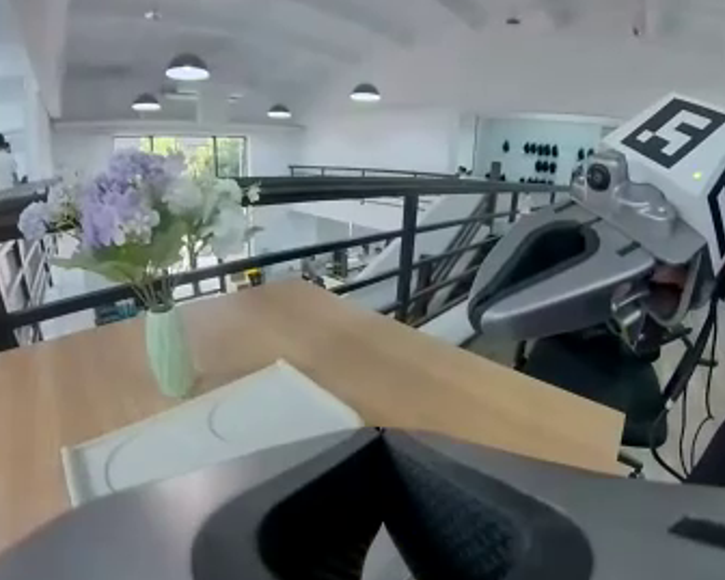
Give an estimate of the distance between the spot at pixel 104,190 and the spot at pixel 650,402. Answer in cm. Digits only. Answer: 137.7
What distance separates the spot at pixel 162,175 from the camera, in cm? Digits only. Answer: 31.2
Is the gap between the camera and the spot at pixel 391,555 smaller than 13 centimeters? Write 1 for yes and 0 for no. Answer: 0
